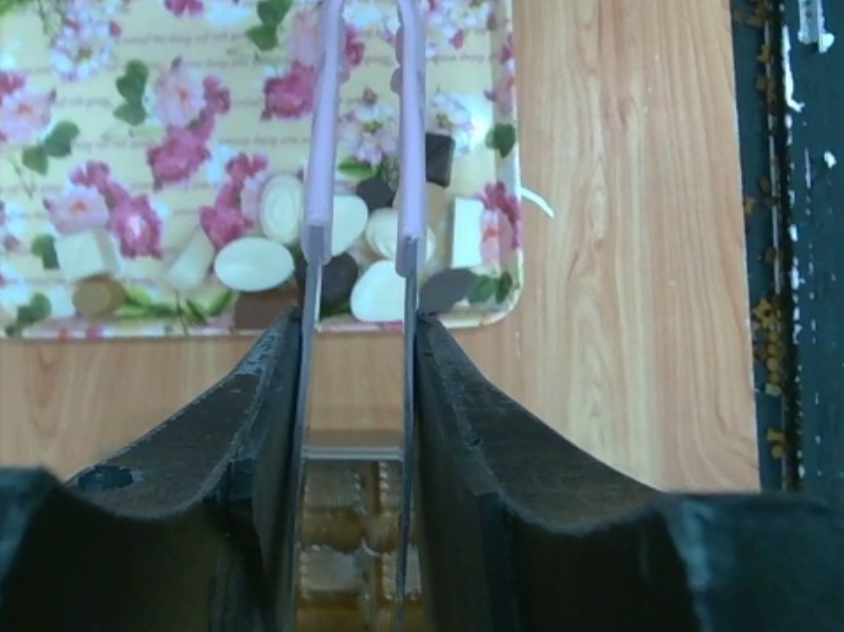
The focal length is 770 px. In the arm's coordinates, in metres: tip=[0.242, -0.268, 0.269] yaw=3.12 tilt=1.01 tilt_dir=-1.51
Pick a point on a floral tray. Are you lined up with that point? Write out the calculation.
Floral tray: at (140, 89)
Where the gripper would land, going straight down: (423, 325)
Error right in the image ≈ -0.155 m
Error up in the image ≈ 0.128 m
Image right, in the arm's axes = (cos(yaw), sin(yaw)) = (cos(3.12), sin(3.12)) = (-1.000, 0.022)
Image up, in the arm's axes = (-sin(yaw), cos(yaw)) = (-0.022, -1.000)
Move = error right · image right + error up · image up = -0.155 · (-1.000, 0.022) + 0.128 · (-0.022, -1.000) = (0.152, -0.131) m
Goal = tip + move = (0.242, -0.268) + (0.152, -0.131) = (0.394, -0.399) m
Distance to move = √(0.152² + (-0.131)²) = 0.201 m
Lined up (within 0.02 m)? 0.201 ≥ 0.02, so no
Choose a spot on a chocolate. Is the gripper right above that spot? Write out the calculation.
Chocolate: at (447, 285)
Where the gripper would land, going straight down: (423, 325)
Error right in the image ≈ 0.014 m
Error up in the image ≈ 0.020 m
Image right, in the arm's axes = (cos(yaw), sin(yaw)) = (cos(3.12), sin(3.12)) = (-1.000, 0.022)
Image up, in the arm's axes = (-sin(yaw), cos(yaw)) = (-0.022, -1.000)
Move = error right · image right + error up · image up = 0.014 · (-1.000, 0.022) + 0.020 · (-0.022, -1.000) = (-0.014, -0.020) m
Goal = tip + move = (0.242, -0.268) + (-0.014, -0.020) = (0.228, -0.288) m
Distance to move = √((-0.014)² + (-0.020)²) = 0.024 m
Lined up (within 0.02 m)? 0.024 ≥ 0.02, so no
